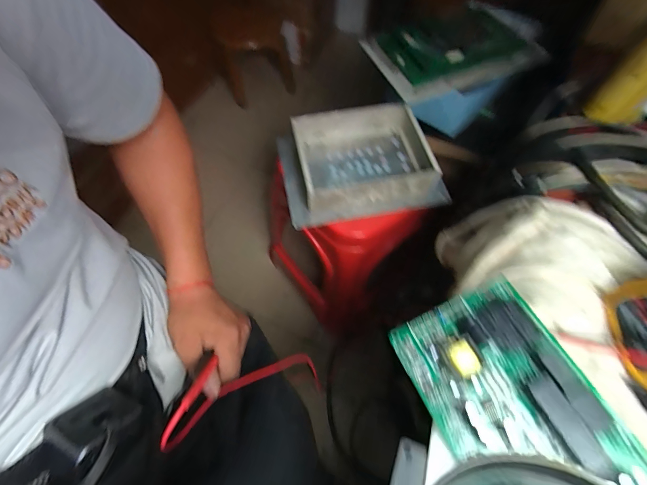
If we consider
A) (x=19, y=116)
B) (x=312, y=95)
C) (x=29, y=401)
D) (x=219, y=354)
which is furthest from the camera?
(x=312, y=95)

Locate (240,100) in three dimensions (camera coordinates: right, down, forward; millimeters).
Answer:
(-347, -596, 1329)

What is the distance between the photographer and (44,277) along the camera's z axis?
0.219 m

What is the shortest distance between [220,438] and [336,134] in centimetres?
57.3

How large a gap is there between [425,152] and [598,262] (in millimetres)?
334

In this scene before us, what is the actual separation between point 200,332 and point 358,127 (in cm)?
51.6

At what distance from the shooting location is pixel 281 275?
1023mm

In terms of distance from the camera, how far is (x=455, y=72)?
1.890ft

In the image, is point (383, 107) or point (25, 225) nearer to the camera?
point (25, 225)

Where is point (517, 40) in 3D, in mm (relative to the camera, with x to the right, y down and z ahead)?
(339, -354, 555)

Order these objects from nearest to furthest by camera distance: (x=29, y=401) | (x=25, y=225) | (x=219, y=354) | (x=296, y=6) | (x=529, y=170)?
(x=25, y=225) → (x=29, y=401) → (x=219, y=354) → (x=529, y=170) → (x=296, y=6)

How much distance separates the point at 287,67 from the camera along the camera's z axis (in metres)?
1.324

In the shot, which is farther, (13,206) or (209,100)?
(209,100)

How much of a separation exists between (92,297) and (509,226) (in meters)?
0.417

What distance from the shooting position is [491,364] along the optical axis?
0.847ft

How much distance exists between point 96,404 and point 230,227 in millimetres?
912

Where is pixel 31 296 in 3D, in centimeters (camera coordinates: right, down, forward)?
(-19.4, 3.6, 21.1)

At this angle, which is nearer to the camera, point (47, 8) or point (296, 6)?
point (47, 8)

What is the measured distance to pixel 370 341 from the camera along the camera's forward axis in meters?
0.870

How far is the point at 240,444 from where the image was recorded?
362 millimetres

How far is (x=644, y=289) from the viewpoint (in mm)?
275

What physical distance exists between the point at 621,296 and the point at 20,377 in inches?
19.23

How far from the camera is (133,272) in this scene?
0.378m
